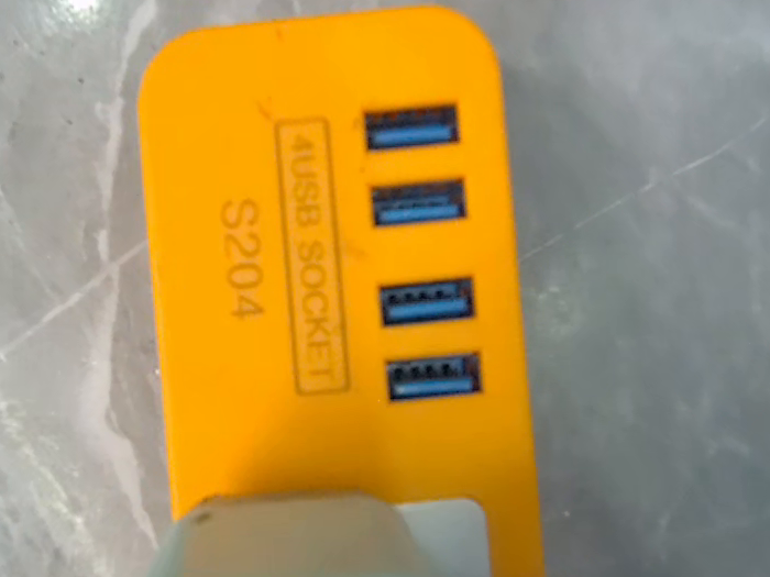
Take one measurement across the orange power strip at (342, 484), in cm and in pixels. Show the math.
Physical span ≈ 4.8 cm
Opposite edges: (173, 499), (535, 467)
Apparent span = √((535 − 173)² + (499 − 467)²) = 363 px
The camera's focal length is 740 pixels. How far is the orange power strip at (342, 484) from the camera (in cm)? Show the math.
Distance = focal length × physical span / apparent span = 740 × 4.8 / 363 = 9.8 cm
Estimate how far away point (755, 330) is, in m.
0.13
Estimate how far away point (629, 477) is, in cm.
12.8
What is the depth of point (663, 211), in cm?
12.8
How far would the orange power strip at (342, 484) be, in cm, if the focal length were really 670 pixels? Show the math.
Distance = focal length × physical span / apparent span = 670 × 4.8 / 363 = 8.9 cm
